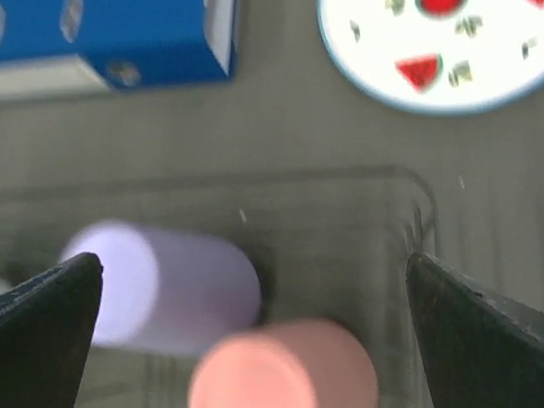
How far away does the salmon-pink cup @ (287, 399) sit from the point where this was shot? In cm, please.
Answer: Estimated at 22.2 centimetres.
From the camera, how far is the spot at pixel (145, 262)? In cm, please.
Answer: Close to 25.6 centimetres.
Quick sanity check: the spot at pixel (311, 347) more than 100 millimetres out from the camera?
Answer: yes
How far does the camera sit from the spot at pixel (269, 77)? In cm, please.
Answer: The camera is 44.0 centimetres from the spot at pixel (269, 77).
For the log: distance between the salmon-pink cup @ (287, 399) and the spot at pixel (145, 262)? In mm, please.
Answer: My estimate is 95 millimetres.
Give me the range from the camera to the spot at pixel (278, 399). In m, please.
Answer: I'd estimate 0.223 metres.
